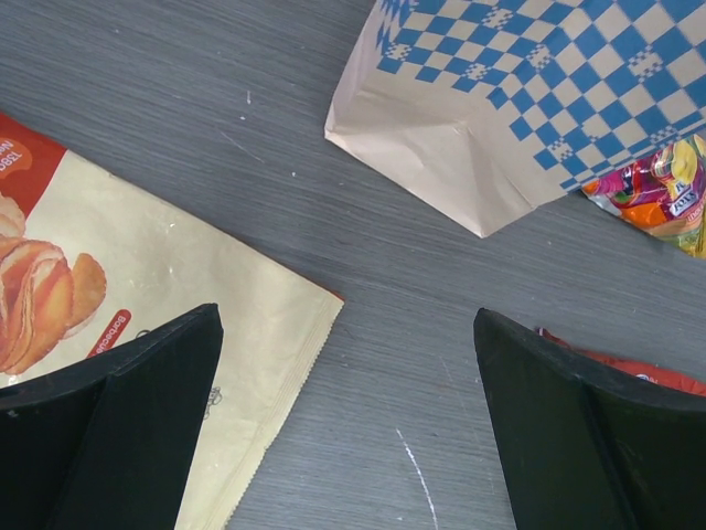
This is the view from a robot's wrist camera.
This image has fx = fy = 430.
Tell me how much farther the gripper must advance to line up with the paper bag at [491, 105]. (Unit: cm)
14.9 cm.
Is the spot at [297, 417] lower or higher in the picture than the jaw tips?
Lower.
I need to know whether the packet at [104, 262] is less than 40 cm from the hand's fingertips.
Yep.
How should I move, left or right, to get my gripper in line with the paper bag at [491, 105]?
Right.
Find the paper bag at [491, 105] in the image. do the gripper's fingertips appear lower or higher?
Lower.
